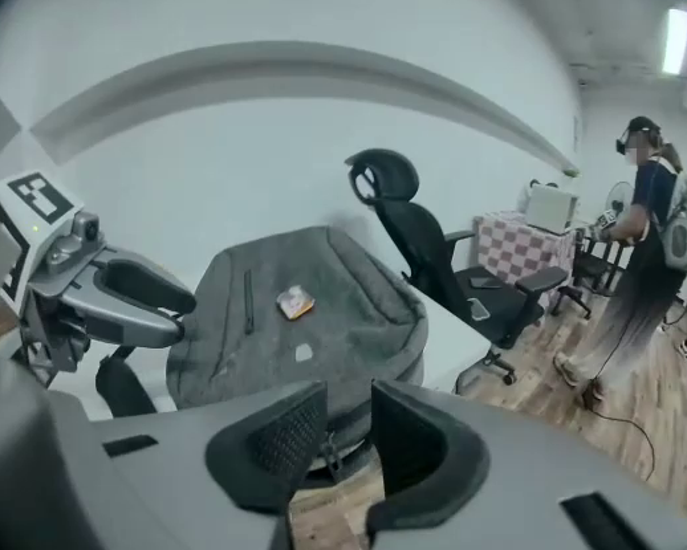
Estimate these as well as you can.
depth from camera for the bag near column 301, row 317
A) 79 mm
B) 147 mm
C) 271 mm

C)

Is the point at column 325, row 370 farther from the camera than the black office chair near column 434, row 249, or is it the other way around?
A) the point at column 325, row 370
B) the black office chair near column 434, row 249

B)

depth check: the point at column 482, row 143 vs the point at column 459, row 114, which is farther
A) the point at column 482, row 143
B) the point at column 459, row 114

A)

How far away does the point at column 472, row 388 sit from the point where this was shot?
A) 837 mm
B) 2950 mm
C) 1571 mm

A)

